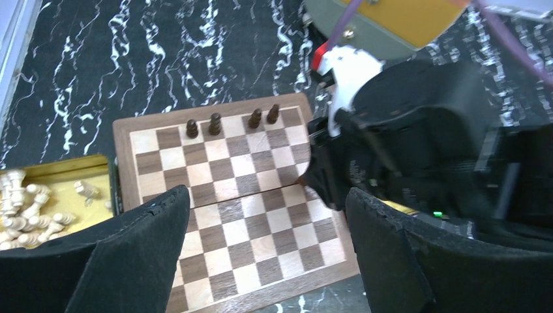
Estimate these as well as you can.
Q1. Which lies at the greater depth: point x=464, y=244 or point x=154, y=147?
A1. point x=154, y=147

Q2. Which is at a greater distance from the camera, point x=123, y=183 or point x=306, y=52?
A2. point x=306, y=52

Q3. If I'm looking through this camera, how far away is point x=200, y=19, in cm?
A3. 48.8 centimetres

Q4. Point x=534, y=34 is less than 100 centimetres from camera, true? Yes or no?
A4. yes

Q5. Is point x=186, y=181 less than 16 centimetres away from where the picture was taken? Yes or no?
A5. no

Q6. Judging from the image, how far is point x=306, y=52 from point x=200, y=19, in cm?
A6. 19.5 centimetres

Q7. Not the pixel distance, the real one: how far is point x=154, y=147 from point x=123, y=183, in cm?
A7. 6.1 centimetres

